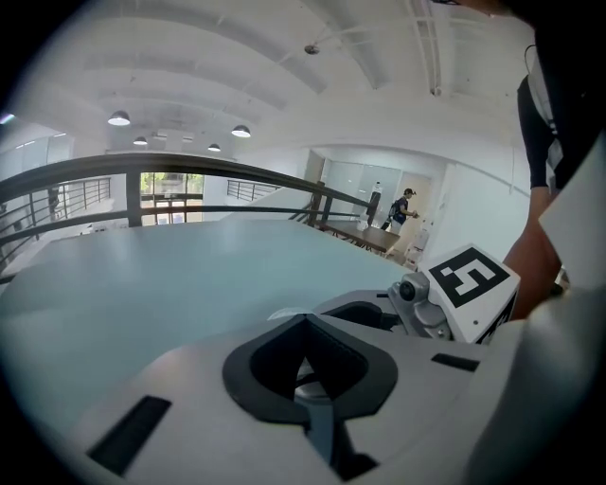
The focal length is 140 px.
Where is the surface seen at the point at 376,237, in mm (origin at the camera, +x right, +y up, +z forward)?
(675, 45, 1236)

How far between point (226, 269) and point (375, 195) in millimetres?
2909

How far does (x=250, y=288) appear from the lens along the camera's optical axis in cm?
27.2

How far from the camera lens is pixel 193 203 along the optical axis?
16.264 feet

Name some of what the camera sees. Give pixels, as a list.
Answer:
- lid (283, 314)

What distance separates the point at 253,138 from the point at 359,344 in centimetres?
610.3

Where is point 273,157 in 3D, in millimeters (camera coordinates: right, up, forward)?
(-1000, 2831, 4338)

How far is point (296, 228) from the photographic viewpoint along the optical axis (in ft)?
2.578

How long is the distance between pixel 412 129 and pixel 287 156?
3.394m

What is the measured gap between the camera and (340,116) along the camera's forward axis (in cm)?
264.0

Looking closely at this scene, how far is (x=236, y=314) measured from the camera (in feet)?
0.671

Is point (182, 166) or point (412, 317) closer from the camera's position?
point (412, 317)

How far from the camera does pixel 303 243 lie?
1.910ft

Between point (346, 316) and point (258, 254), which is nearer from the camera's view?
point (346, 316)

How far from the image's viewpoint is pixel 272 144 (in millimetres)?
4072

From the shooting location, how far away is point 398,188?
378.2cm

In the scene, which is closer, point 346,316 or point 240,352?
point 240,352

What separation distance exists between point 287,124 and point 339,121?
171.3 centimetres
